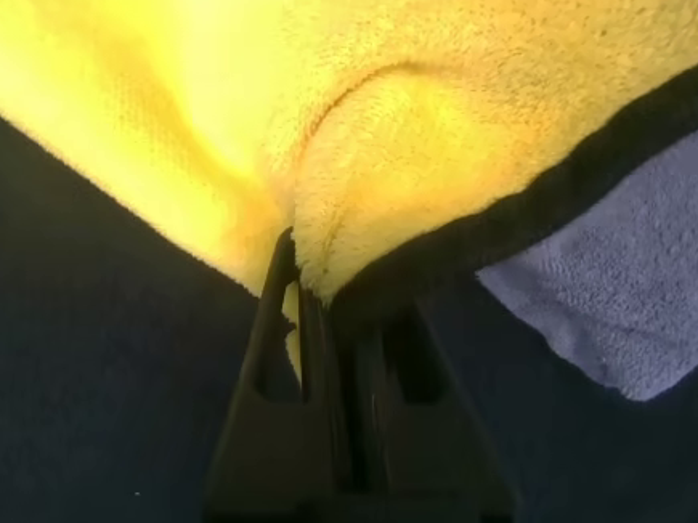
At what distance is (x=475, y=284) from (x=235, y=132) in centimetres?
14.0

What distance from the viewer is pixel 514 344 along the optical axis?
0.848 feet

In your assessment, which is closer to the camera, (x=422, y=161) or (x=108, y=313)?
(x=422, y=161)

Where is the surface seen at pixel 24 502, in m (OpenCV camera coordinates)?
(-0.131, 0.098, 0.196)

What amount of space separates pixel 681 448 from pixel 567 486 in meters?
0.068

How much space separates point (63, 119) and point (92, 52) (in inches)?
0.83

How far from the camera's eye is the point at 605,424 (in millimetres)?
286

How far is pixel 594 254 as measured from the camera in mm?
218

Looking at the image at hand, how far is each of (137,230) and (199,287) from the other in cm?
3.3

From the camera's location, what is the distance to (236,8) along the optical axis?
13.8 cm

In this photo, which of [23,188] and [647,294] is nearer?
[23,188]

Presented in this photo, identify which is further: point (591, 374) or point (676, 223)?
point (591, 374)

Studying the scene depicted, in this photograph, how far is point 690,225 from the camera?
222 millimetres

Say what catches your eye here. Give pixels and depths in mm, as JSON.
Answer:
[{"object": "grey towel", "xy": [657, 299], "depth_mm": 229}]

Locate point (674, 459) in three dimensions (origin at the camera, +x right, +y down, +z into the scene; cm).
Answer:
(17.7, 10.8, 30.3)

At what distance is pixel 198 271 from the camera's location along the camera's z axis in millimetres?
199

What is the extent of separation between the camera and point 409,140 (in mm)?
132

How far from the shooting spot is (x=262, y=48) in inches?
5.47
